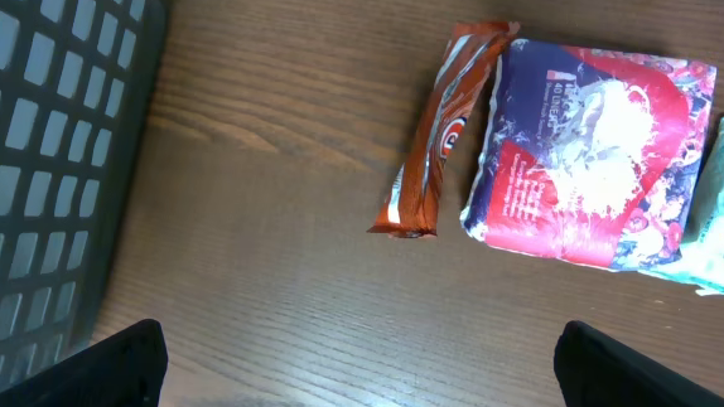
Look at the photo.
Q: How far from point (568, 130) is point (82, 168) in centimetres?
A: Approx. 31.2 centimetres.
Q: Compared with point (568, 130), is point (158, 5) farther from the camera? True or false?
A: True.
Q: Tell me which of point (163, 245) and point (63, 184) is more distant from the lens.
A: Point (163, 245).
Q: Give me the depth of point (181, 53). Report lengths in centimetres.
A: Approx. 34.5 centimetres.
Q: Which is the more distant of point (82, 168) and point (169, 266)?
A: Point (169, 266).
